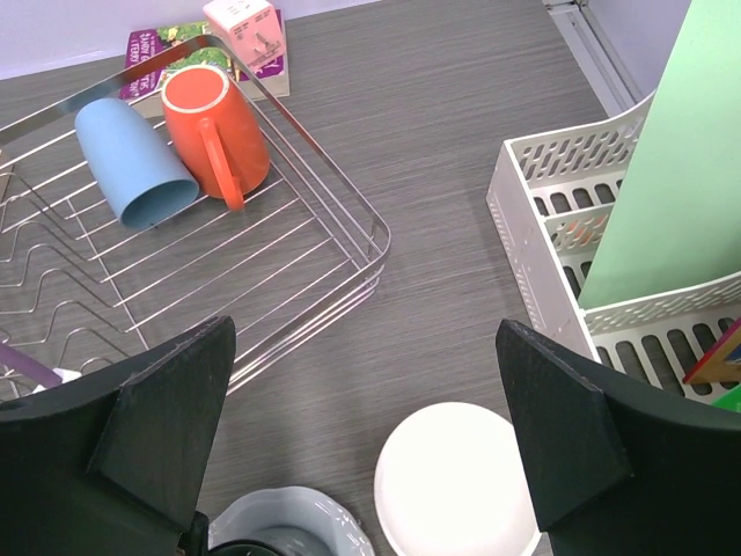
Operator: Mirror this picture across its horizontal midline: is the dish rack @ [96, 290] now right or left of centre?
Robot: left
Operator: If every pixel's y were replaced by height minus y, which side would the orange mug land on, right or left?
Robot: left
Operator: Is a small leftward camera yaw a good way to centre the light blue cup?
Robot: yes
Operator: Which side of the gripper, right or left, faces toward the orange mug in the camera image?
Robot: left
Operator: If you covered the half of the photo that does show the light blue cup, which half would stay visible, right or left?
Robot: right
